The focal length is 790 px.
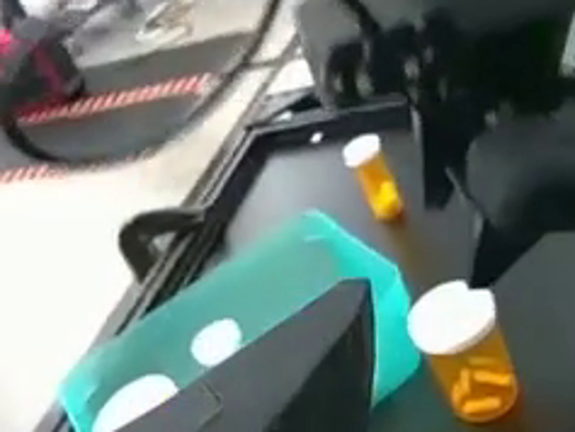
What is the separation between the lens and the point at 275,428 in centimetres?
6.9

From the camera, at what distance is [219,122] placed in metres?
2.948

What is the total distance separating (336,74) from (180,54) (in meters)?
3.482

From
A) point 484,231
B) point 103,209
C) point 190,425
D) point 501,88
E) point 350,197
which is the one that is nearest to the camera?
point 190,425

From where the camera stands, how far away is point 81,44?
431.4 centimetres

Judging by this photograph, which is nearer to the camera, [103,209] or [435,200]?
[435,200]

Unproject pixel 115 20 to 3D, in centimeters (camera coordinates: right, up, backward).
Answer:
(-87.2, 102.8, -435.3)

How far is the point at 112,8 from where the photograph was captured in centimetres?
429.8

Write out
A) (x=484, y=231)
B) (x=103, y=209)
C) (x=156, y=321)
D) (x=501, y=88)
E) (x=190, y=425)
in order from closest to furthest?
(x=190, y=425), (x=501, y=88), (x=484, y=231), (x=156, y=321), (x=103, y=209)

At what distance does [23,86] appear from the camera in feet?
12.140

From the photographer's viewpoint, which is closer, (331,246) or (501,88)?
(501,88)

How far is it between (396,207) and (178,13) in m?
3.763

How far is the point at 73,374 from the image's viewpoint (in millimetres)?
501

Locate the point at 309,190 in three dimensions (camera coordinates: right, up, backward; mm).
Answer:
(21, 22, -681)

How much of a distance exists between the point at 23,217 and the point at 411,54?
113.10 inches

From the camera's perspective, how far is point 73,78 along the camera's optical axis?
3704mm

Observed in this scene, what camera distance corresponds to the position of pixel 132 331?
50.7 cm

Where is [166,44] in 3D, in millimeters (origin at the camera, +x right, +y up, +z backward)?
(-540, 798, -3818)

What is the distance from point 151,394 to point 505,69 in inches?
10.50

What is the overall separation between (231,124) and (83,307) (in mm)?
848

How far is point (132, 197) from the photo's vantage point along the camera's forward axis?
2.767 metres

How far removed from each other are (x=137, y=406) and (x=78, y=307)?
200.7 centimetres

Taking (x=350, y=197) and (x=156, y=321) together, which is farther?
(x=350, y=197)
